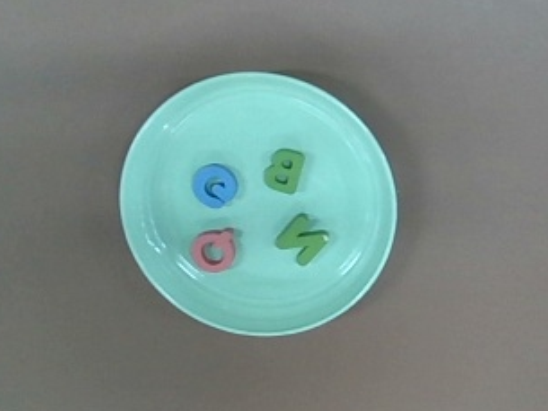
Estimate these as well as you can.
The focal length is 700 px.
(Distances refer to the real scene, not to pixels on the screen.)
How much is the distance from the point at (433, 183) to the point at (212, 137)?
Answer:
0.164 m
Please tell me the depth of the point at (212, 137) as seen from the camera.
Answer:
0.515 m
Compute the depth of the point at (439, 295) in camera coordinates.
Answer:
0.530 m
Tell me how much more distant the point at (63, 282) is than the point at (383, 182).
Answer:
0.084 m
